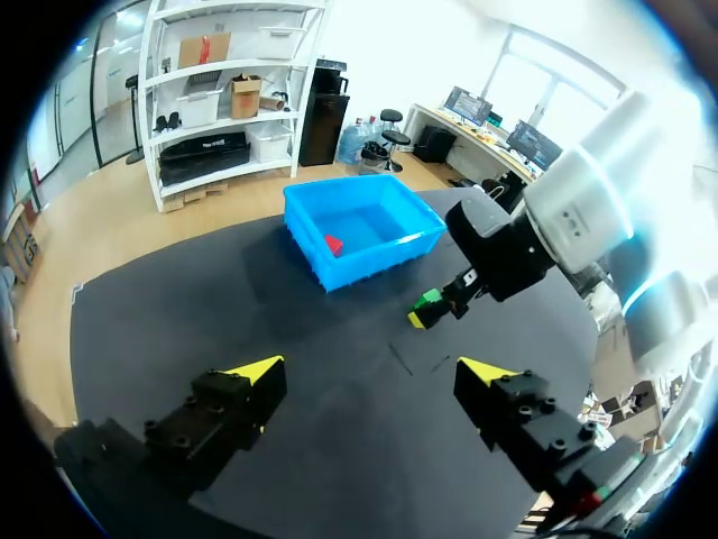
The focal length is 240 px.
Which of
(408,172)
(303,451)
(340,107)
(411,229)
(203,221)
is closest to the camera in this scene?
(303,451)

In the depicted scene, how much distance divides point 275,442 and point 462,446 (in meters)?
0.225

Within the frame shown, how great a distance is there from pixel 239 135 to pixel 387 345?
1.907 m

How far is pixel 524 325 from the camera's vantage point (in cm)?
39.3

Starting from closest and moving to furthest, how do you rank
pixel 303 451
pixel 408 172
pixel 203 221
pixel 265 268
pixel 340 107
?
pixel 303 451 → pixel 265 268 → pixel 203 221 → pixel 340 107 → pixel 408 172

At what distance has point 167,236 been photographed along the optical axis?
1061 millimetres

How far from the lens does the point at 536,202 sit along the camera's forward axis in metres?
0.153

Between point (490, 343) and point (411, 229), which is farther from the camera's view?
point (411, 229)

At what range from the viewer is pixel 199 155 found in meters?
1.135

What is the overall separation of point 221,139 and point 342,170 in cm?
111.8

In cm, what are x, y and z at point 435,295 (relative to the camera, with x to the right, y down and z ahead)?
(9.6, 3.1, 33.4)

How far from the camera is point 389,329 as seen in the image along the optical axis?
0.311 m

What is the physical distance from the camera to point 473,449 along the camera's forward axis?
22.5 cm

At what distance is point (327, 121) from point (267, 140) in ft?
1.768

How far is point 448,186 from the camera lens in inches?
95.59

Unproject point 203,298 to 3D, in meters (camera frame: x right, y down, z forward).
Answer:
(-0.221, 0.031, 0.258)

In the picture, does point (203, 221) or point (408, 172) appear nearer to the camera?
point (203, 221)

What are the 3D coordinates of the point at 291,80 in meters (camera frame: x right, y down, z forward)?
(-0.627, -1.551, 1.331)

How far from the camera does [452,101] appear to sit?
2109 mm

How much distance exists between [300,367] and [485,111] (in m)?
3.044

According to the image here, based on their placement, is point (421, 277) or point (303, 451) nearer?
point (303, 451)

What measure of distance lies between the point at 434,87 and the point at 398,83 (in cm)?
55.5

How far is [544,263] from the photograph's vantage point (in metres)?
0.170
